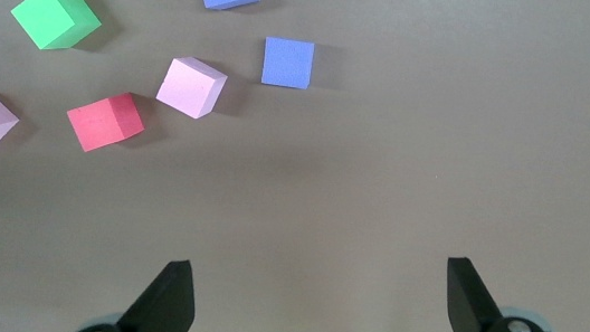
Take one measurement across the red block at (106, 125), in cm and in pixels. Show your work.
Actual span ~ 5.8 cm
Edges: (99, 100), (112, 142)
Span in pixels = sqrt((112 - 99)**2 + (142 - 100)**2) = 44 px
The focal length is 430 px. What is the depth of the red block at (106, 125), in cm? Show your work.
Distance = focal length * actual span / span in pixels = 430 * 5.8 / 44 = 56.7 cm
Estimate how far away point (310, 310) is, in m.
0.691
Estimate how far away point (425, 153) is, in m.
0.644
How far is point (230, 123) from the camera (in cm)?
64.0
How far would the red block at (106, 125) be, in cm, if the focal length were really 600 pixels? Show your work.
Distance = focal length * actual span / span in pixels = 600 * 5.8 / 44 = 79.1 cm
